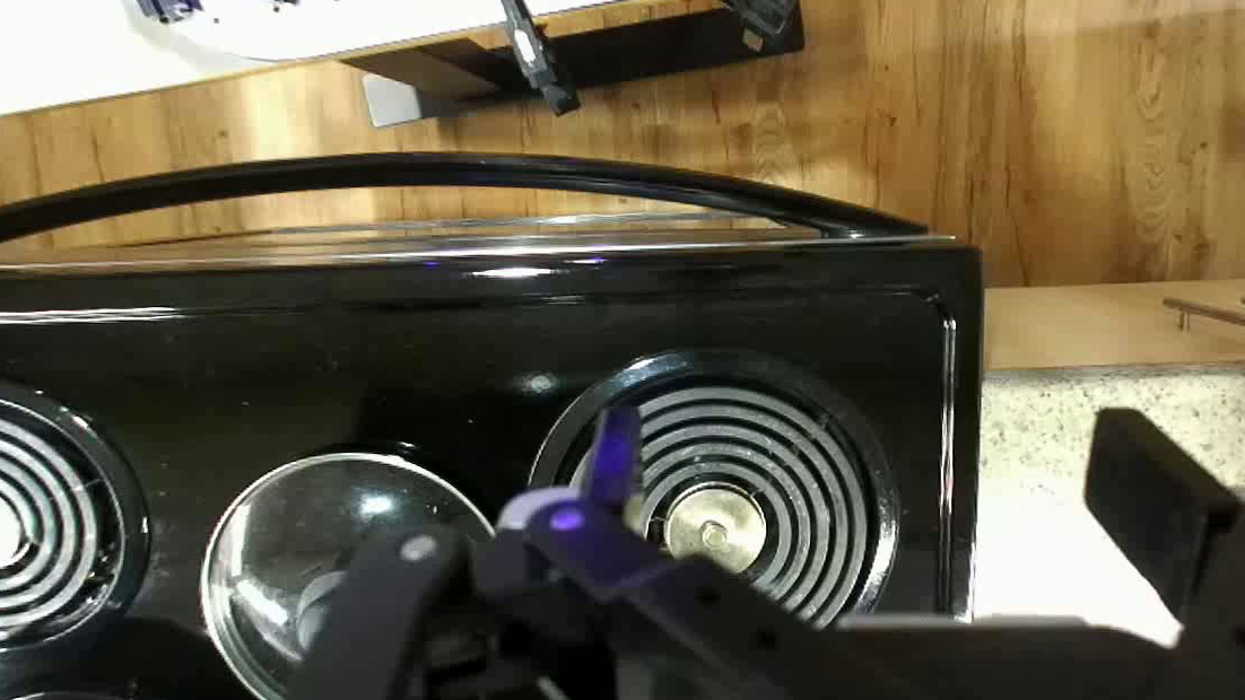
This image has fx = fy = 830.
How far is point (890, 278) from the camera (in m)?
0.49
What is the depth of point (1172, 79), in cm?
134.4
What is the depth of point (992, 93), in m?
1.34
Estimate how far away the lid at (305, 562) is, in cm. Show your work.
True size ≈ 17.8 cm
Opposite edges: (212, 638), (424, 468)
Apparent size = √((424 − 212)² + (638 − 468)²) = 272 px
Depth = focal length × true size ÷ apparent size = 830 × 17.8 ÷ 272 = 54.3 cm
